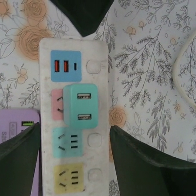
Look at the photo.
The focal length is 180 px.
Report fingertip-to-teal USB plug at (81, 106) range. approximately 2.0 centimetres
